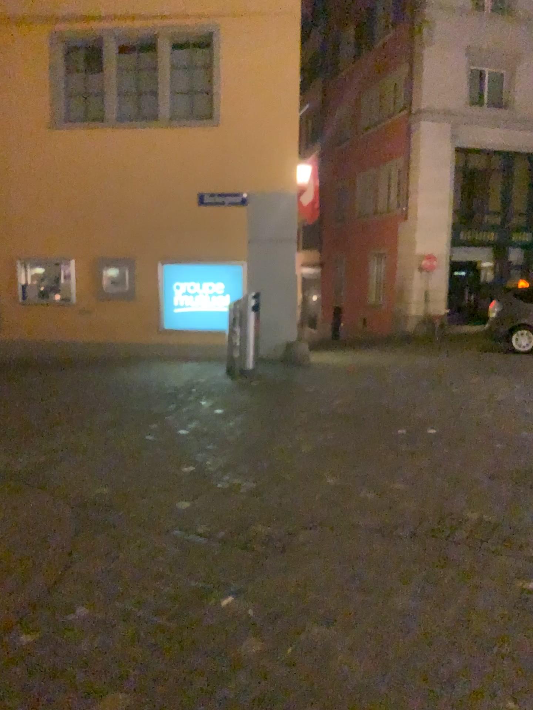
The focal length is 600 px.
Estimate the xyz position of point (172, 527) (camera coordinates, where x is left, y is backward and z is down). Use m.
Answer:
(0.55, -3.51, 1.06)

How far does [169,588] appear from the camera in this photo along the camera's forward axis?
2.84 meters

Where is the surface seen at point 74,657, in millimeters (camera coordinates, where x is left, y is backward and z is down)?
(747, -2342, 1217)

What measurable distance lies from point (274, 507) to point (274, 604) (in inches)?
44.8

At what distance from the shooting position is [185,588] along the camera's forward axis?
9.29 ft

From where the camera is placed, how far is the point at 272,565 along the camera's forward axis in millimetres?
3049

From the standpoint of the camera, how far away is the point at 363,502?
3.90 meters

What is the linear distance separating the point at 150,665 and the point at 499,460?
3.30 metres

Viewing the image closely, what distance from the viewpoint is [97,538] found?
3.38 meters

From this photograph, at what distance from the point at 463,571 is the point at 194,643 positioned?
1381mm

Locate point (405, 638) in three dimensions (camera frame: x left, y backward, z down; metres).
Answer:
(-0.57, -2.42, 1.18)

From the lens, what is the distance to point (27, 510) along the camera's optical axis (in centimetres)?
378

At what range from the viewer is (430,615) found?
2.57m

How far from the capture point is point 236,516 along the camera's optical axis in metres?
3.68

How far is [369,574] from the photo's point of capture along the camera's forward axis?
9.67 feet
